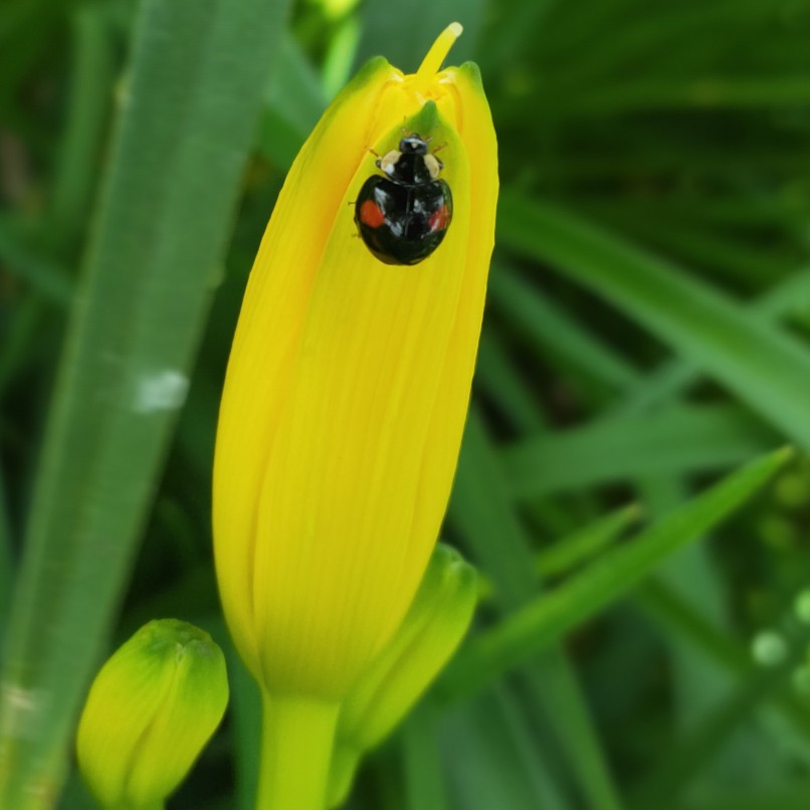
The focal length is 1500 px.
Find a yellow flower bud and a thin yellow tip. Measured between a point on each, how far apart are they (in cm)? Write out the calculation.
Yellow flower bud: at (350, 386), depth: about 7.6 cm
Thin yellow tip: at (439, 51), depth: about 7.5 cm
Gap in the image plane: about 1.7 cm
Depth gap = 7.6 - 7.5 = 0.1 cm
Total distance = sqrt(gap in the image plane^2 + depth gap^2) = sqrt(1.7^2 + 0.1^2) = 1.7 cm
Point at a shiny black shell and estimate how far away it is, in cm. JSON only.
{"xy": [404, 208], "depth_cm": 7.6}
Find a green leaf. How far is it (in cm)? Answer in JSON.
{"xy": [599, 582], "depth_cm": 11.3}
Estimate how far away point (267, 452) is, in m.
0.077
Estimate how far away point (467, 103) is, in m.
0.073
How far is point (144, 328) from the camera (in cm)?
7.5
